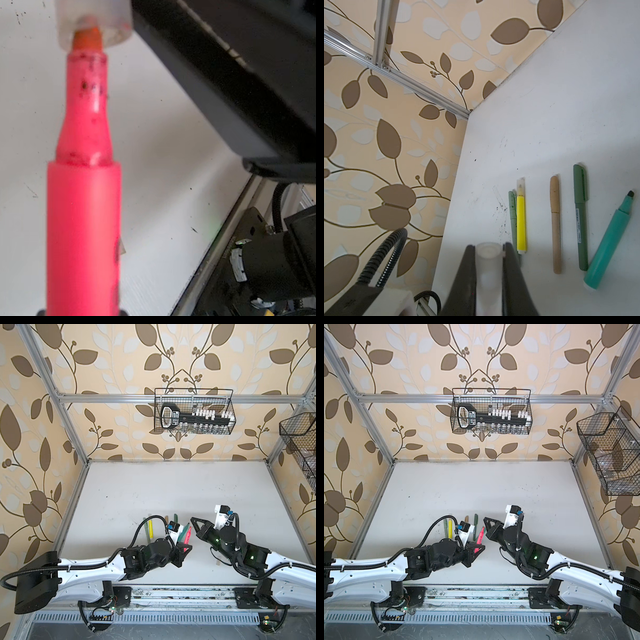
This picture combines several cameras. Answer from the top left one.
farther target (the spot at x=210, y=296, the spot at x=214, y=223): the spot at x=214, y=223
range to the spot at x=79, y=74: 5.9 cm
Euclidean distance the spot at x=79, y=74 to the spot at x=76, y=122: 0.9 cm
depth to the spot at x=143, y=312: 27.4 cm
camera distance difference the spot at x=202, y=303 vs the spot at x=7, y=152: 9.0 cm
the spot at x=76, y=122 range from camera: 5.9 cm
